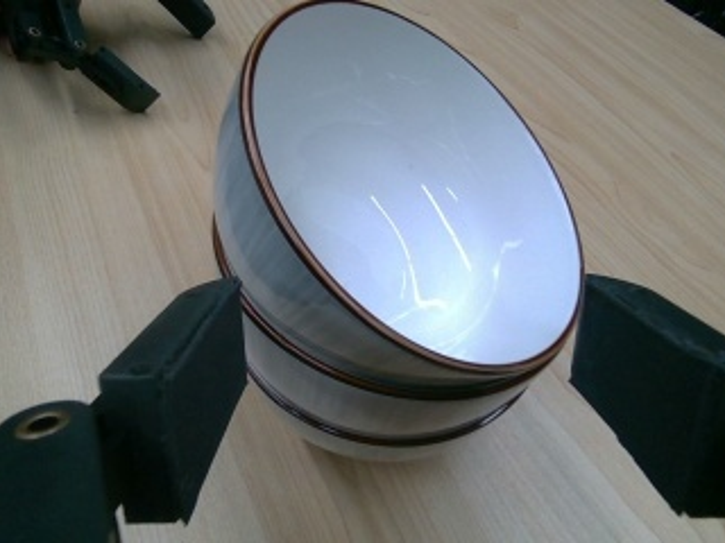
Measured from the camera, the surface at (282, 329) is 11.8 centimetres away.
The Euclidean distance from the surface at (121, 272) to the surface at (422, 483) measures 17.4 centimetres.
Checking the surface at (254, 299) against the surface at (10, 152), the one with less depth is the surface at (254, 299).
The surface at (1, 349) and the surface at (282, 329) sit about 17.2 centimetres from each other.
